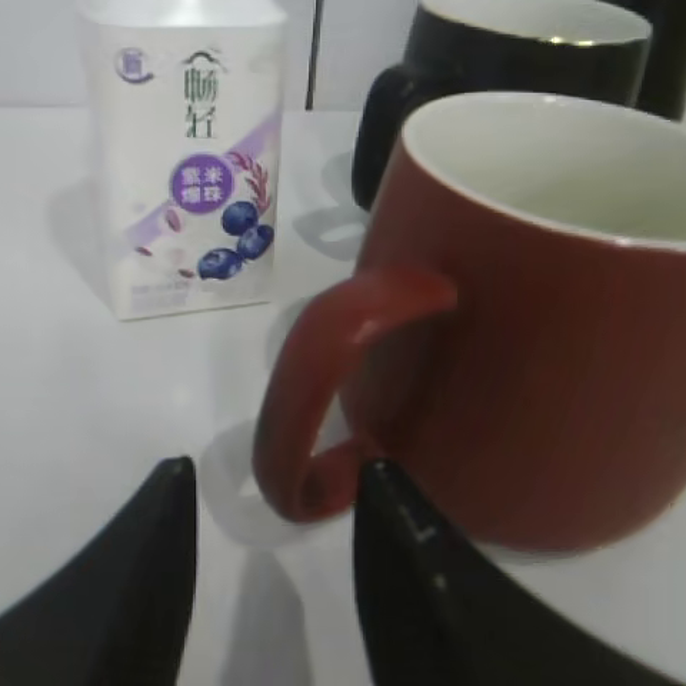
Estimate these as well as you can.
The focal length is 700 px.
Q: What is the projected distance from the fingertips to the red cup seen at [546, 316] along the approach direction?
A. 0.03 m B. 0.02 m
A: B
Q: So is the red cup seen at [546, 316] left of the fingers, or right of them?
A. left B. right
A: B
